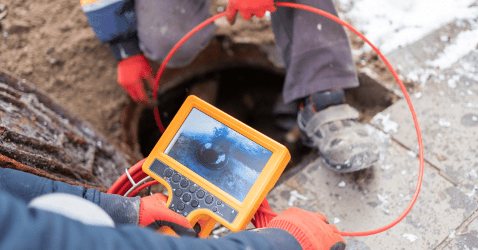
Is the yellow inspection monitor at x=214, y=166 located more distant from the camera compared to the work boot at x=337, y=132? Reply YES or NO.
NO.
quick q: the orange glove at x=162, y=215 under 30 cm from the cam? Reply YES or NO.
NO.
How far from the camera would you say the spot at x=398, y=58 is? [centimeters]
Approximately 86.7 cm.
